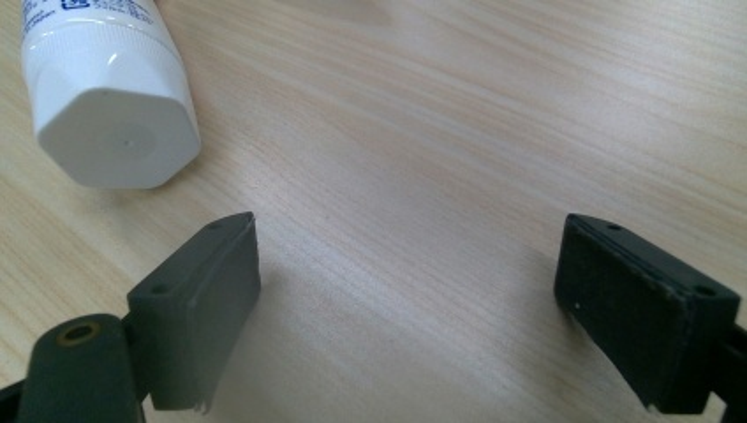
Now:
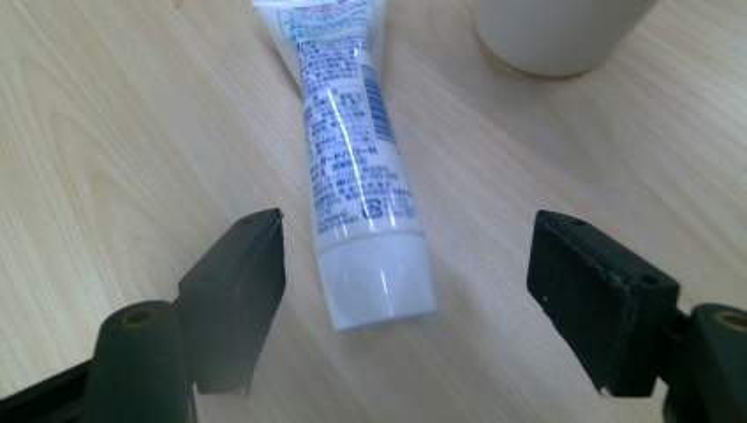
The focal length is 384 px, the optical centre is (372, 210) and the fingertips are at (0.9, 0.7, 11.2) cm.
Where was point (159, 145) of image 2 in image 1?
out of view
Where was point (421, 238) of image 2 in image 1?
[158, 42]
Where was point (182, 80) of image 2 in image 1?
out of view
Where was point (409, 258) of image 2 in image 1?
[130, 48]
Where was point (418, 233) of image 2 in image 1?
[150, 36]
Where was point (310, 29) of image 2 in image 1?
out of view
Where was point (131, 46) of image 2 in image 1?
out of view
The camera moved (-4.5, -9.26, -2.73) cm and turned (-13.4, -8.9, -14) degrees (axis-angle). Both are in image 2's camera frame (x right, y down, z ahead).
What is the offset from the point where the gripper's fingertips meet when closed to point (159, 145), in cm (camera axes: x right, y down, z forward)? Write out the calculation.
Match in image 1: out of view, so can't triangulate
Estimated depth ≈ 17.5 cm
Right of the camera = (x - centre x) × depth / focal length = (159 - 372) × 17.5 / 384 = -9.7 cm
Down from the camera = (y - centre y) × depth / focal length = (145 - 210) × 17.5 / 384 = -3.0 cm
From the fingertips = (right, down, depth) - fingertips = (-9.7, -3.0, 17.5) - (0.9, 0.7, 11.2) = (-10.6, -3.7, 6.3) cm
Would closing now pinch that exact spot? no
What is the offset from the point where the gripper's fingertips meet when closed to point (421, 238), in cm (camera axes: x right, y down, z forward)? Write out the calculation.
Match in image 1: (158, 42)
Lens distortion: small
With the camera's turn undone = (158, 42) rotated by (13.4, 8.9, 14) degrees = (265, -109)
Disparity in y = -109 - 238 = -347 px
Pixels from centre = -109 - 210 = -319 px
Depth = (focal length × move down - pixels from centre × move ahead) / disparity = (384 × (-9.26) - (-319) × (-2.73)) / (-347) = (-3555.84 - 870.87) / (-347) = -4426.71 / (-347) = 12.8 cm
Right of the camera = (x - centre x) × depth / focal length = (421 - 372) × 12.8 / 384 = 1.6 cm
Down from the camera = (y - centre y) × depth / focal length = (238 - 210) × 12.8 / 384 = 0.9 cm
From the fingertips = (right, down, depth) - fingertips = (1.6, 0.9, 12.8) - (0.9, 0.7, 11.2) = (0.7, 0.2, 1.6) cm
Would closing now pinch that exact spot? maybe
